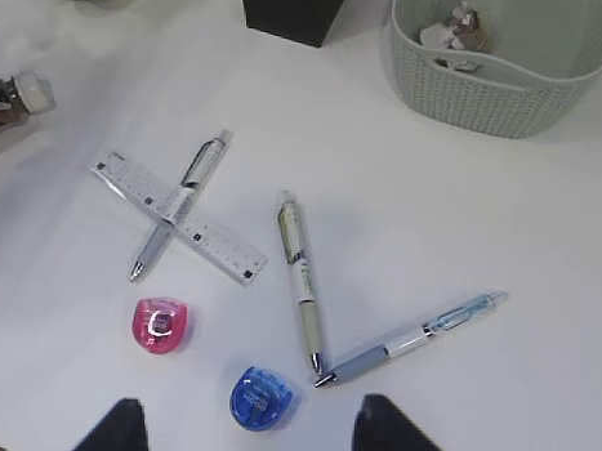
Right now, the blue sharpener at [262, 398] is 0.32 meters from the gripper tips.
